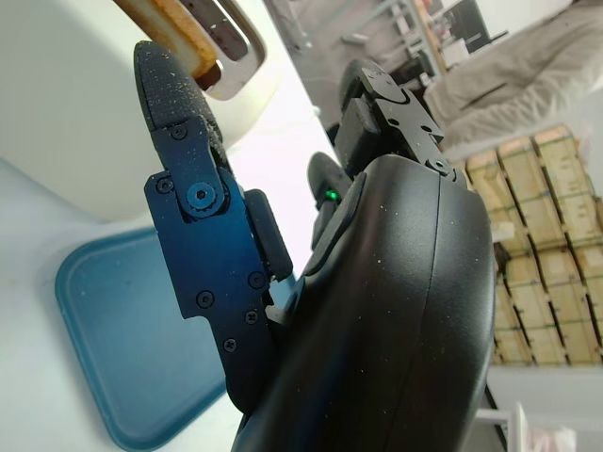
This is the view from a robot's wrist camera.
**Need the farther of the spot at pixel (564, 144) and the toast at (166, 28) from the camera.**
spot at pixel (564, 144)

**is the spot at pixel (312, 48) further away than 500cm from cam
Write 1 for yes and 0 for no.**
0

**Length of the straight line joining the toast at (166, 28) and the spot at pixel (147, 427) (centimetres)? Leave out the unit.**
26.6

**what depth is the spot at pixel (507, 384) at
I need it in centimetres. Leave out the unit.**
269.3

